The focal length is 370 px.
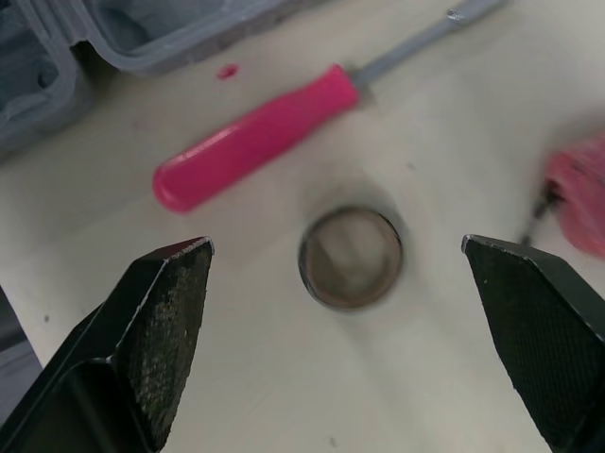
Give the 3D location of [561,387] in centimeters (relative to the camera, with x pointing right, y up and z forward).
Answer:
(4.5, -2.8, 6.3)

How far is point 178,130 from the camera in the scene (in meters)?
0.152

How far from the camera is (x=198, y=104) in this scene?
0.153 meters

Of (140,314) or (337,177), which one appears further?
(337,177)

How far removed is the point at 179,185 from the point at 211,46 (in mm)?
57

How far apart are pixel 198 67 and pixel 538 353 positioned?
5.94 inches

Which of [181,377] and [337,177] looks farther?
[337,177]

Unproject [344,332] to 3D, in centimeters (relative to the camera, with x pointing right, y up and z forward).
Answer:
(1.8, -4.6, 16.1)

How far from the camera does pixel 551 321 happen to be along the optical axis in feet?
0.214

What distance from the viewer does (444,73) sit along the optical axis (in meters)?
0.165

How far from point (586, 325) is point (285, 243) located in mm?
115

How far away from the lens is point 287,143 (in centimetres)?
14.4

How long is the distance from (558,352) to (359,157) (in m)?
0.112

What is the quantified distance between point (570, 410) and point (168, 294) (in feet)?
0.240

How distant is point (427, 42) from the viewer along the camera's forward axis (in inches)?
6.37

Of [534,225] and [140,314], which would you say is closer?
[140,314]

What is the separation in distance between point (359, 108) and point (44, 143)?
0.434 ft

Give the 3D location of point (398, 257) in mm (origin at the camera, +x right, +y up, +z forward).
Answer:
(41, -13, 160)

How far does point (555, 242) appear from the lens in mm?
159

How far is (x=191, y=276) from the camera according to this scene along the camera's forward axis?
3.34 inches

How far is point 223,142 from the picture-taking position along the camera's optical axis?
141 mm
